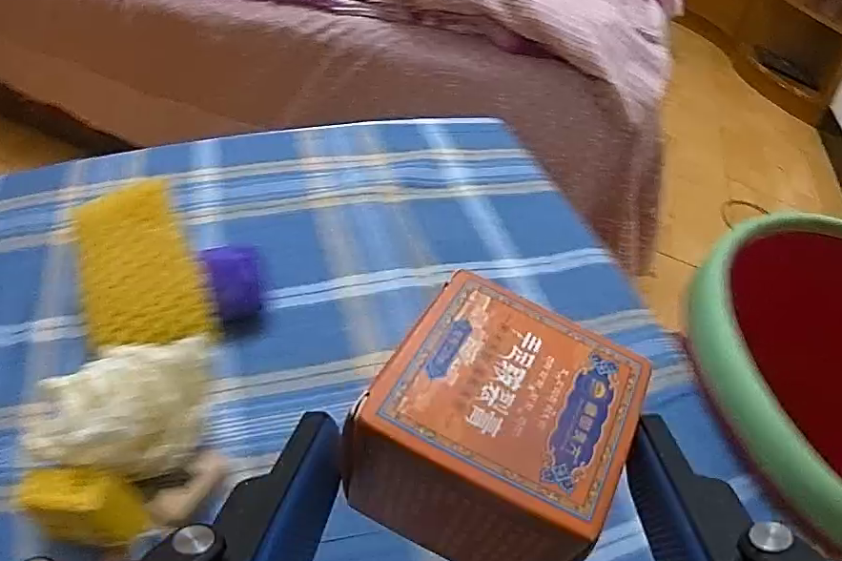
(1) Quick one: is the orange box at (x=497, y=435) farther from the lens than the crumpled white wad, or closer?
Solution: closer
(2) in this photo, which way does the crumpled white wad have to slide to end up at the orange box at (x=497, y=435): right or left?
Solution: right
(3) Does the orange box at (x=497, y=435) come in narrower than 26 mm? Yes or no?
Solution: no
